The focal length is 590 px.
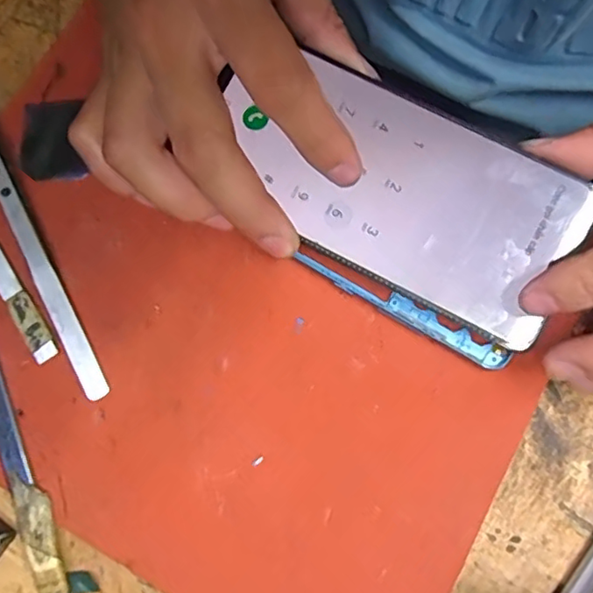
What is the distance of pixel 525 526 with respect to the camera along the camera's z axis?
0.745 feet

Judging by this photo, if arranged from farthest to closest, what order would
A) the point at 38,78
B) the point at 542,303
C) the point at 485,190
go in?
the point at 38,78
the point at 485,190
the point at 542,303

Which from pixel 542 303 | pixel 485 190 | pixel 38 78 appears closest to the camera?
pixel 542 303

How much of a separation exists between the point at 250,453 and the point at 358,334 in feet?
0.204

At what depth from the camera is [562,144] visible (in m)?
0.226

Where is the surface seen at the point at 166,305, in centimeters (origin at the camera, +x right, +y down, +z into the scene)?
(-5.3, 0.3, 23.8)

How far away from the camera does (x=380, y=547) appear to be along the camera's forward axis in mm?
220

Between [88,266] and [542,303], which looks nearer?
[542,303]

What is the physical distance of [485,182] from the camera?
230 mm

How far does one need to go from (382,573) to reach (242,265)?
126mm

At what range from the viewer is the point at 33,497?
21.8 centimetres

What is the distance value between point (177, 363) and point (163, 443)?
31 mm

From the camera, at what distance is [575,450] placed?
9.16 inches

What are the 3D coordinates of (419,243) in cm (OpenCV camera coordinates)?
(4.7, -2.1, 22.9)

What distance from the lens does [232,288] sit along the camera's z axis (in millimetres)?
240

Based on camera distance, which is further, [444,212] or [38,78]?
[38,78]

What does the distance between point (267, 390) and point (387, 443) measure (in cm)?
5.0

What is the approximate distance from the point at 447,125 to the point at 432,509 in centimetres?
14.6

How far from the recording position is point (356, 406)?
231mm

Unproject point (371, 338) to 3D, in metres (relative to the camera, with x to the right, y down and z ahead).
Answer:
(0.030, 0.016, 0.236)

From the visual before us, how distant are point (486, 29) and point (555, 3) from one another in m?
0.039

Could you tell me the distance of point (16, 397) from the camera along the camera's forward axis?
228 mm
